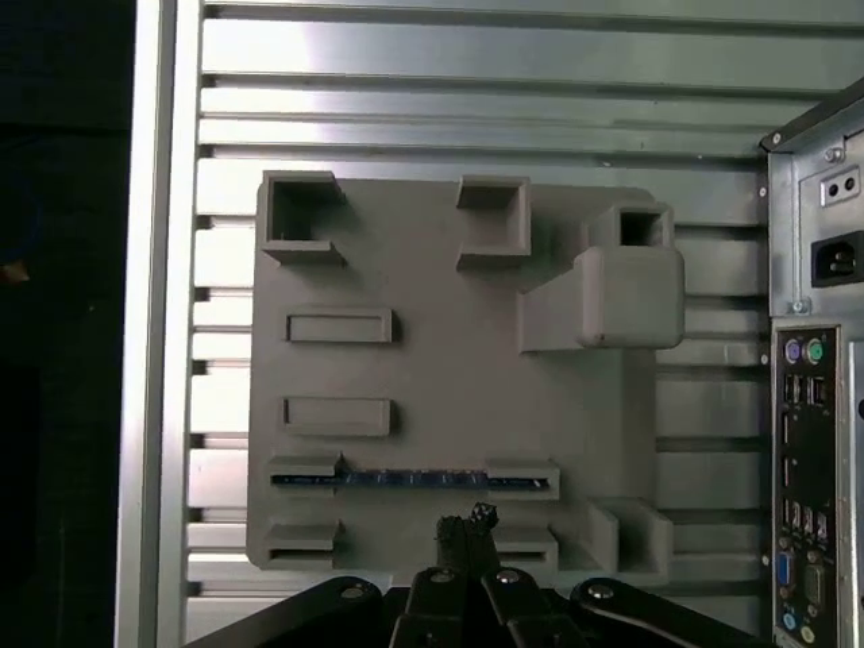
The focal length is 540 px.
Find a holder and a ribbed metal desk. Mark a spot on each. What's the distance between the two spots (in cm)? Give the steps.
Holder: at (446, 365), depth: about 28.4 cm
Ribbed metal desk: at (471, 96), depth: about 29.9 cm
Gap across the image: about 15.0 cm
Depth gap = 29.9 - 28.4 = 1.5 cm
Total distance = sqrt(gap across the image^2 + depth gap^2) = sqrt(15.0^2 + 1.5^2) = 15.1 cm
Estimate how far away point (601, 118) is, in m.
0.300
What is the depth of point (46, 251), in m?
1.071
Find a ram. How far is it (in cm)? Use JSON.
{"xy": [405, 477], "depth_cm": 26.9}
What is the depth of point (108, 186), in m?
1.075
